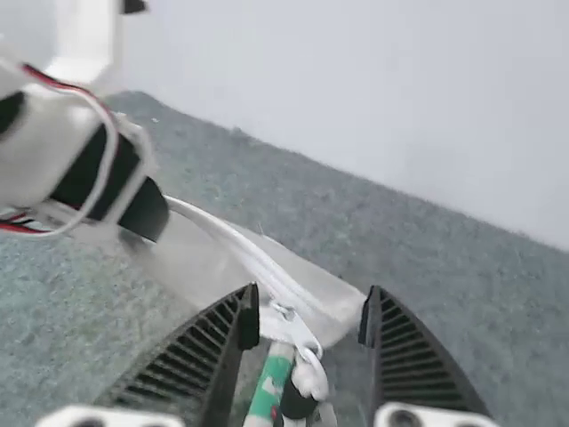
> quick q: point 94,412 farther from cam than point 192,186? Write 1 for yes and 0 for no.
0
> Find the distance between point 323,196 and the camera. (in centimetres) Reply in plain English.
45.3 cm or so.
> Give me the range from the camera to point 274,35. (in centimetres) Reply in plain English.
It's roughly 47.0 cm from the lens.
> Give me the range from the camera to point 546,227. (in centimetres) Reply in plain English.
The camera is 42.5 cm from point 546,227.
